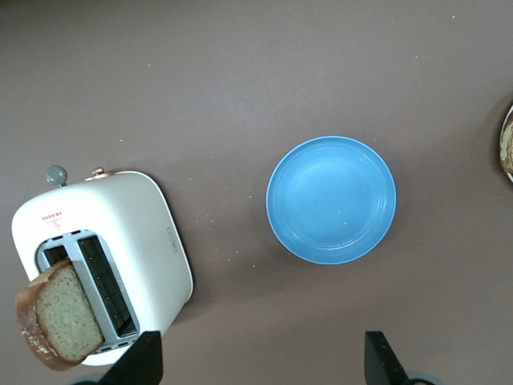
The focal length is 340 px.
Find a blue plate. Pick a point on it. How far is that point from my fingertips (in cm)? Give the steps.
Where the fingertips would meet: pixel (264, 337), depth ≈ 16.4 cm
Blue plate: pixel (331, 190), depth ≈ 53.9 cm
Forward = object depth − fingertip depth = 53.9 − 16.4 = 37.5 cm
Right of the fingertips ≈ 8.1 cm
Down from the fingertips ≈ -9.0 cm
Straight-line distance = √(forward² + right² + down²) = √(37.5² + 8.1² + (-9.0)²) = 39.4 cm
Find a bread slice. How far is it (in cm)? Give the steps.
Position in the image: (59, 327)
Edge pixels: (37, 278), (76, 364)
Apparent size = √((76 − 37)² + (364 − 278)²) = 94 px
Physical size ≈ 10.1 cm
Distance from the camera = focal length × physical size ÷ apparent size = 340 × 10.1 ÷ 94 = 36.5 cm
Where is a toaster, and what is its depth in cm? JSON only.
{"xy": [109, 222], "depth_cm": 38.7}
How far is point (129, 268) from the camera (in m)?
0.397
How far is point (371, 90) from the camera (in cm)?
51.7
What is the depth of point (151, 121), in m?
0.521
